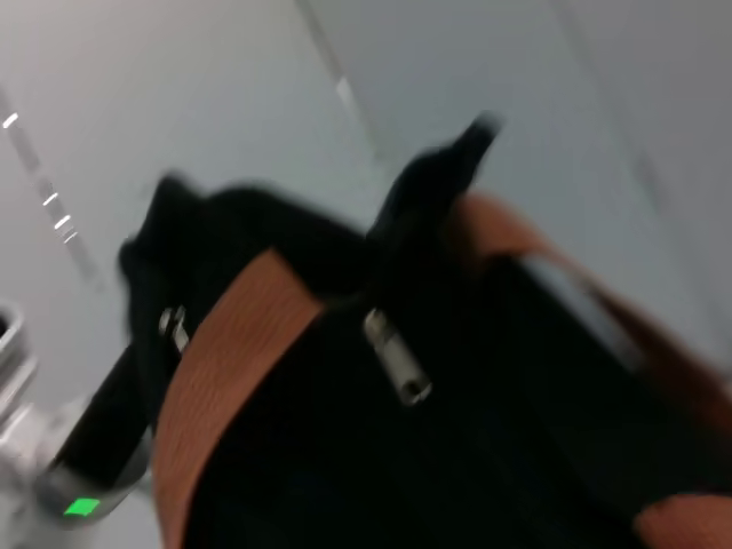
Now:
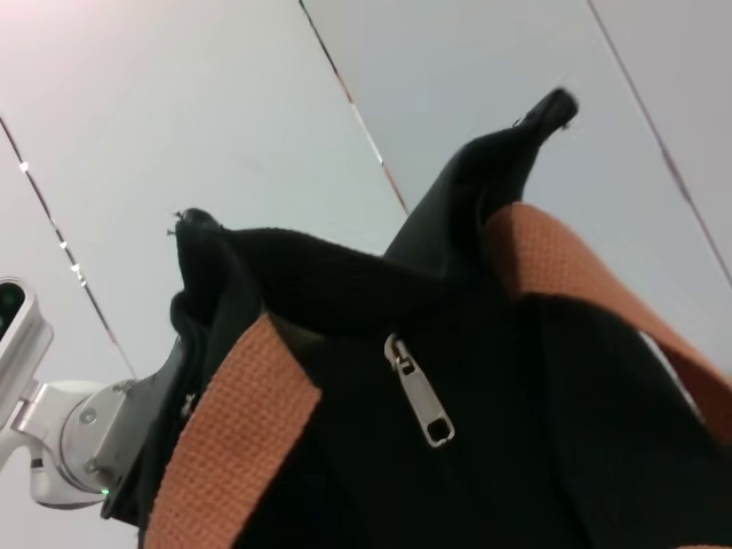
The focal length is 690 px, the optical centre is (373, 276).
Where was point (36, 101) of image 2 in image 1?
[32, 68]
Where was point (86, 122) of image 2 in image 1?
[81, 91]
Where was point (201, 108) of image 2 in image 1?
[197, 81]
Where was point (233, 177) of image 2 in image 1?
[226, 152]
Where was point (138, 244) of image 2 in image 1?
[130, 214]
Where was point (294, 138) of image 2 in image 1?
[287, 116]
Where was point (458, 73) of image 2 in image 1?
[450, 63]
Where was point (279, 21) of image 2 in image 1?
out of view
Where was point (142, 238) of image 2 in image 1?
[133, 209]
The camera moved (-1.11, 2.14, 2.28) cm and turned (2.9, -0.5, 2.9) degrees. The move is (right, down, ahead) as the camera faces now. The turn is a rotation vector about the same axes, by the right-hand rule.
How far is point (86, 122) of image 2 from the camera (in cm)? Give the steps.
Match in image 1: (81, 91)
Lens distortion: small
Without the rotation = (81, 91) rotated by (-2.9, 0.5, -2.9) degrees = (83, 143)
Disparity in y = 143 - 122 = 21 px
Pixels from centre = 143 - 276 = -133 px
Depth = (focal length * move down - pixels from centre * move ahead) / disparity = (690 * 2.14 - (-133) * 2.28) / 21 = (1476.6 - (-303.24)) / 21 = 1779.84 / 21 = 84.8 cm
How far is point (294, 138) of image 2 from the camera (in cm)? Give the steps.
Match in image 1: (287, 116)
Lens distortion: small
Without the rotation = (287, 116) rotated by (-2.9, 0.5, -2.9) degrees = (287, 157)
Disparity in y = 157 - 138 = 19 px
Pixels from centre = 157 - 276 = -119 px
Depth = (focal length * move down - pixels from centre * move ahead) / disparity = (690 * 2.14 - (-119) * 2.28) / 19 = (1476.6 - (-271.32)) / 19 = 1747.92 / 19 = 92.0 cm
